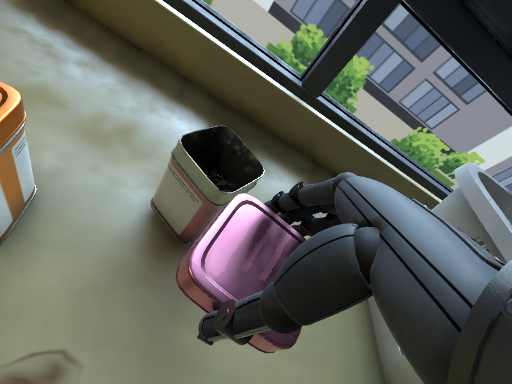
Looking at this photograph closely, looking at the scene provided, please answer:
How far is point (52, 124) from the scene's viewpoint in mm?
282

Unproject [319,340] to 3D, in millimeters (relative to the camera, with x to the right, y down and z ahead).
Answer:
(82, 192, 312)

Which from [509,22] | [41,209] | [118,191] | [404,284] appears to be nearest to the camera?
[404,284]

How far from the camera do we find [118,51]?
413 mm

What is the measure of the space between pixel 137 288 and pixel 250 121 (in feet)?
1.258

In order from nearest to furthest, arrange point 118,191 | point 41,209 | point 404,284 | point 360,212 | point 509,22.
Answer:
point 404,284
point 360,212
point 41,209
point 118,191
point 509,22

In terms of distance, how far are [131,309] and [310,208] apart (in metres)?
0.191

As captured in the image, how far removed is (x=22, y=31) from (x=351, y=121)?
2.070 ft

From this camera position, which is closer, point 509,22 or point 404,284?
point 404,284

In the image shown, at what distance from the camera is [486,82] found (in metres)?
0.493

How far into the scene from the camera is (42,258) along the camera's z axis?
0.693 ft

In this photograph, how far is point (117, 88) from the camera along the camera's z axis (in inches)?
14.39

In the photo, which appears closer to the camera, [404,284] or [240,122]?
[404,284]

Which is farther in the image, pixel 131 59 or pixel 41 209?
pixel 131 59

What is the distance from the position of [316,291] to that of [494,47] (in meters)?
0.642

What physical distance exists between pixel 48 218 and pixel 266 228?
0.215 meters

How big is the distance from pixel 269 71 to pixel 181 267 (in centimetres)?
52.2

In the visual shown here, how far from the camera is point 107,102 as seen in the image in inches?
13.44

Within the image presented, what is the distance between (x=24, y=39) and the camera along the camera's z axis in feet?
1.069

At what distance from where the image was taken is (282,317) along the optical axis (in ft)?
0.277

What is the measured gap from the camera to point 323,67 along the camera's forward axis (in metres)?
0.519

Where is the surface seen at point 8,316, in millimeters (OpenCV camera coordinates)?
(-187, 94, 182)

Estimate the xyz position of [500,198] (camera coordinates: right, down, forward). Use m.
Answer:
(0.387, 0.010, 0.382)
